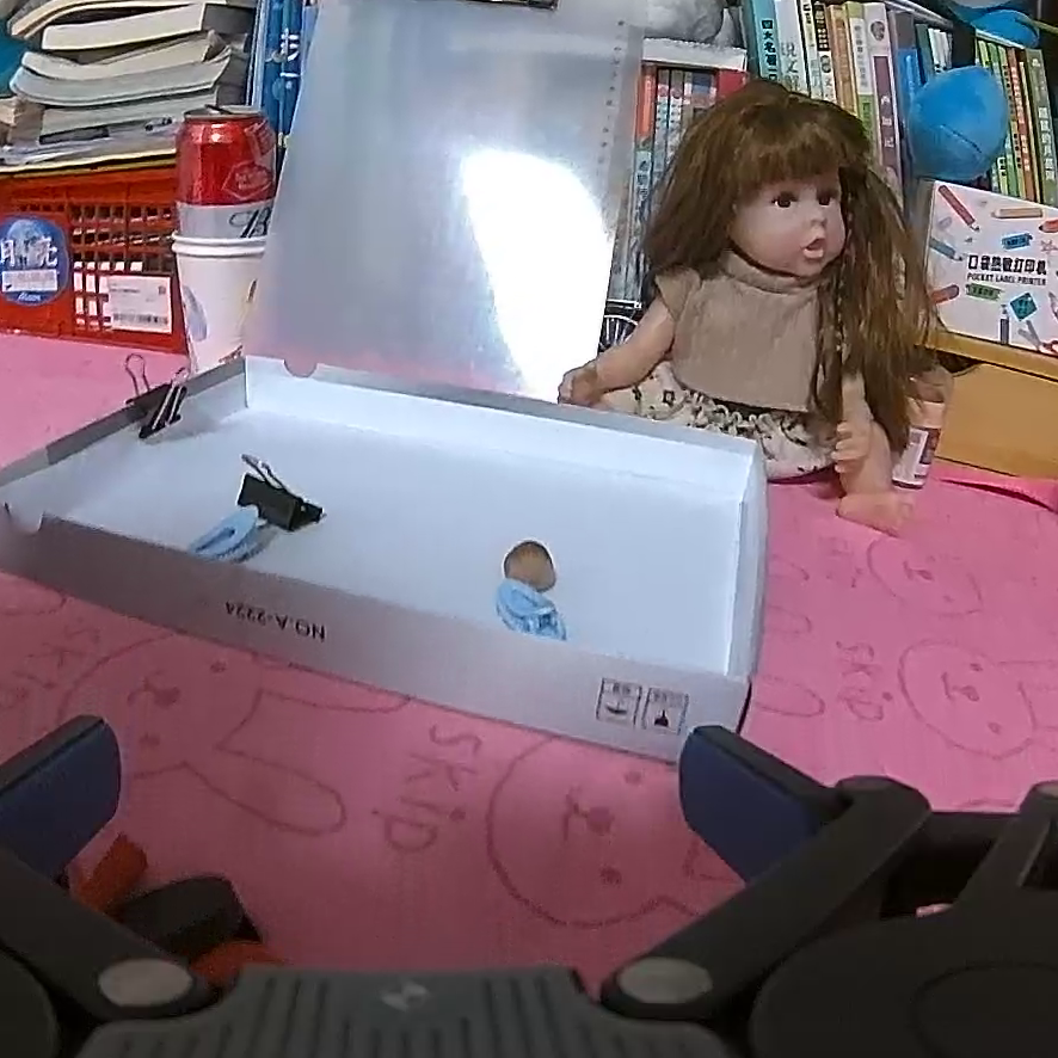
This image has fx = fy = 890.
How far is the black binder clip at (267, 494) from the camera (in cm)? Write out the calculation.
Actual size: about 3.9 cm
Edges: (243, 478), (313, 524)
Size in the image = sqrt((313 - 243)^2 + (524 - 478)^2) = 84 px
Distance from the camera = focal length * actual size / size in the image = 890 * 3.9 / 84 = 41.3 cm
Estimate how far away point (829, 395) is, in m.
0.46
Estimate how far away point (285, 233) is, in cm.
56.9
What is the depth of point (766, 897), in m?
0.07
